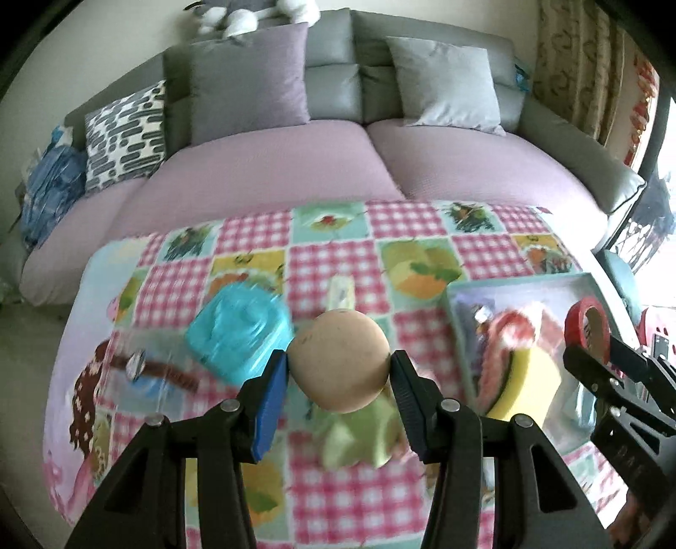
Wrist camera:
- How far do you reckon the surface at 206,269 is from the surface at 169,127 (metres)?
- My estimate is 0.836 metres.
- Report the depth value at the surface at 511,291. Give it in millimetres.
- I'd estimate 290 millimetres.
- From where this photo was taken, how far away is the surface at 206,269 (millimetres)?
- Looks like 350 millimetres.
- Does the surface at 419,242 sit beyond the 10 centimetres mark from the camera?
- yes
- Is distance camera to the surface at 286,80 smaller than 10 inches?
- no
